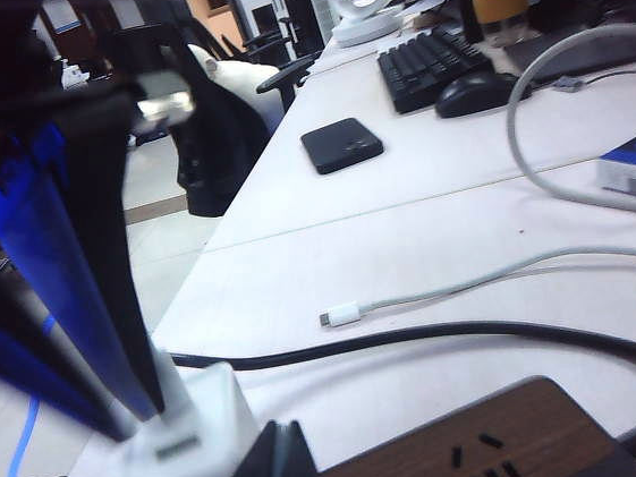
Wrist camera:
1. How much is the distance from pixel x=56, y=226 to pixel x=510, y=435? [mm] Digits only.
163
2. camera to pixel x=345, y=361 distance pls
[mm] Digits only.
299
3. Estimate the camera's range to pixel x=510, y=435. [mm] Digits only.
186
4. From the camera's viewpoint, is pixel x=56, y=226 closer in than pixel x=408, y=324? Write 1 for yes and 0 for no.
1
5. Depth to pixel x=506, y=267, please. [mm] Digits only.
321
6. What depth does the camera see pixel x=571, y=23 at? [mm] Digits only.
806
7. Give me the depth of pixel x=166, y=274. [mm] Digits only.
2306
